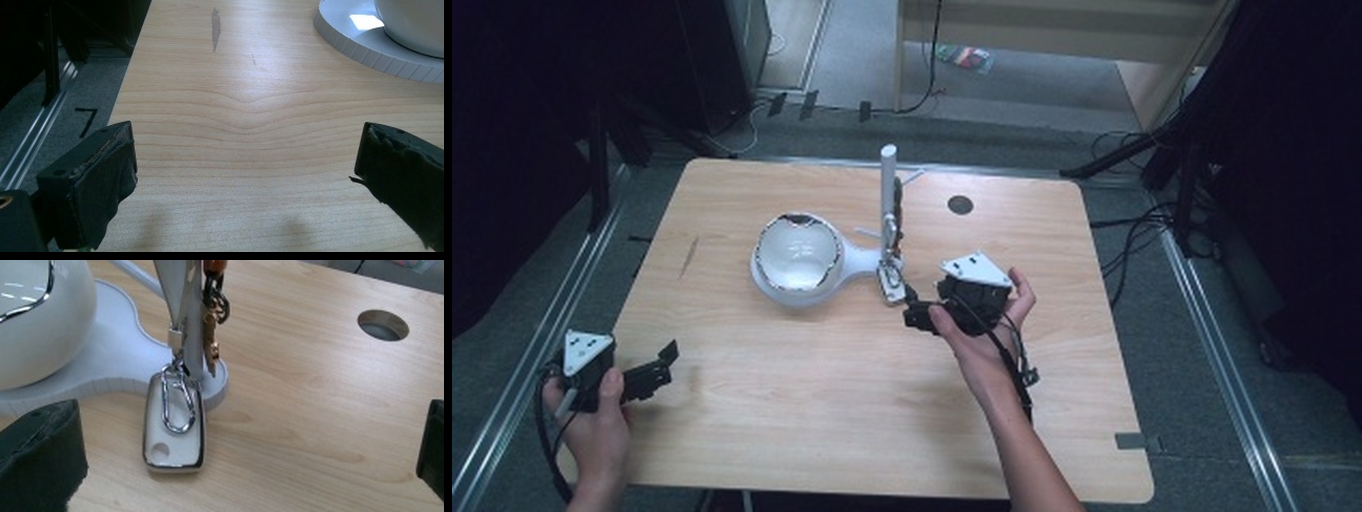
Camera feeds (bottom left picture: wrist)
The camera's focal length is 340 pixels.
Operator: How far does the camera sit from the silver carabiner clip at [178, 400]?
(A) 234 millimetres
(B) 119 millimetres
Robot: A
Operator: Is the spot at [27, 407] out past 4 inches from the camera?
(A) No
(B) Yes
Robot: B
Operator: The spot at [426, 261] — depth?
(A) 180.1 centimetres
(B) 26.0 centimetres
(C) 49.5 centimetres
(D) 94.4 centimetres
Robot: A
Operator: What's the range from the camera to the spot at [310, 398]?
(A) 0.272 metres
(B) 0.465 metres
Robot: A
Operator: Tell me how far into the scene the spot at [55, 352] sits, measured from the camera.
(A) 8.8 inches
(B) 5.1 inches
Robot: A
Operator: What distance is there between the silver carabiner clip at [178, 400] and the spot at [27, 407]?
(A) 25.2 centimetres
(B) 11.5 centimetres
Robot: B
